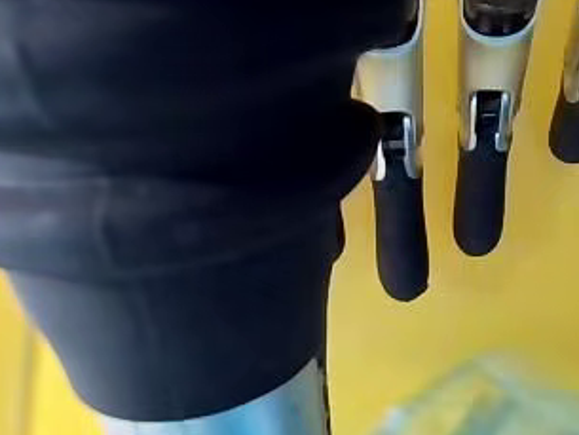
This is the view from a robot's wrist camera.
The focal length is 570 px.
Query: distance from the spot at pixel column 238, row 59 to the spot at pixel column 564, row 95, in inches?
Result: 4.3 inches
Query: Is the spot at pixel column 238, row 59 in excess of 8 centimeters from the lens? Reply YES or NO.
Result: NO
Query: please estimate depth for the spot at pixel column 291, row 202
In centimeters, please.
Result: 6.0 centimeters
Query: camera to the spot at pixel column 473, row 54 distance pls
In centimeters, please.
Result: 12.4 centimeters
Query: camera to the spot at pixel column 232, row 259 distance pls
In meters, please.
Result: 0.060 meters
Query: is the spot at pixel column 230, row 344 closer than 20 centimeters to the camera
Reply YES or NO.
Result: YES
